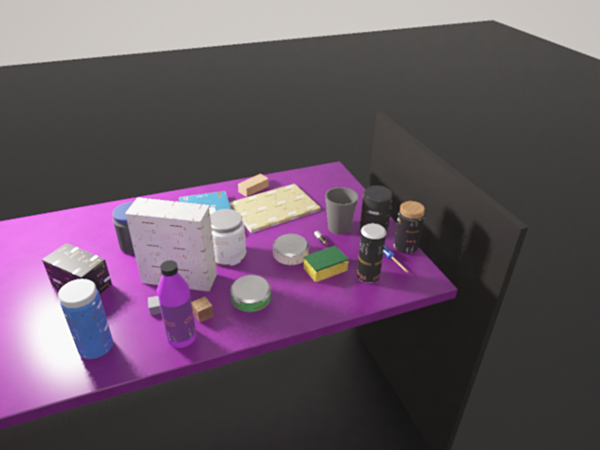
<question>Please compare the block located at (202, 309) and the jar located at (409, 227) and say which is nearer to the camera.</question>
<answer>The block is the nearer one.</answer>
<question>what depth is the spot at (379, 174) at</question>
<answer>Looks like 162.1 centimeters.</answer>
<question>What's the depth of the book located at (274, 207) in this frame?</question>
<answer>The camera is 135.6 centimeters from the book located at (274, 207).</answer>
<question>What's the z-distance of the spot at (380, 265) from the camera?</question>
<answer>Around 110.7 centimeters.</answer>
<question>What is the depth value of the spot at (209, 196)?</question>
<answer>The spot at (209, 196) sits about 137.5 centimeters away.</answer>
<question>How far does the spot at (405, 231) lie from the point of view of this shot?</question>
<answer>The spot at (405, 231) sits about 117.6 centimeters away.</answer>
<question>How far does the camera sit from the spot at (27, 365)?</question>
<answer>93.4 centimeters, roughly.</answer>
